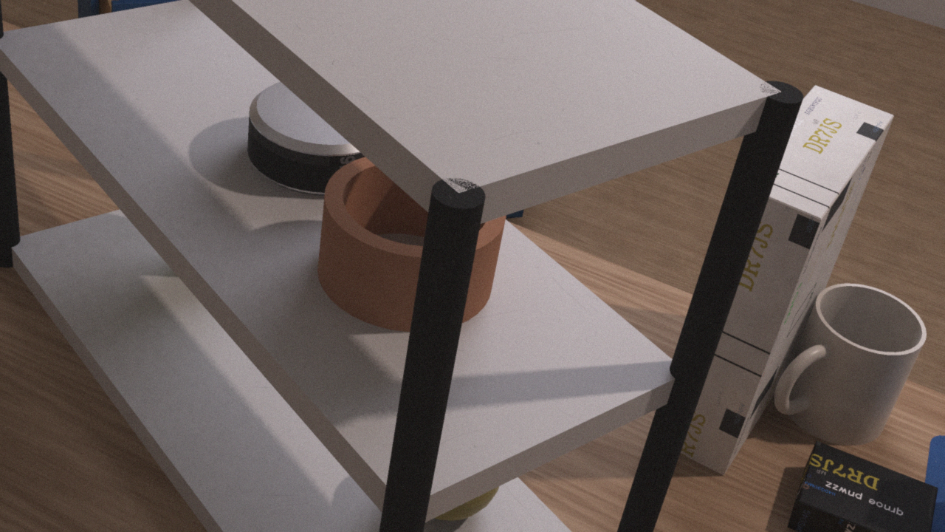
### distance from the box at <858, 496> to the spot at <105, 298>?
Around 52.9 cm.

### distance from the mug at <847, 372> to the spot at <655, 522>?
Around 23.1 cm.

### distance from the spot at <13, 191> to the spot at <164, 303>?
Around 13.2 cm.

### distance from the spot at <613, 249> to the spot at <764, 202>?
Around 209.8 cm.

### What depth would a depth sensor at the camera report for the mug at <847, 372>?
Around 87.3 cm.

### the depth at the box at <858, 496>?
Around 83.1 cm.

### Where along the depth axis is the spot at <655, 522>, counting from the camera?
Around 71.6 cm.

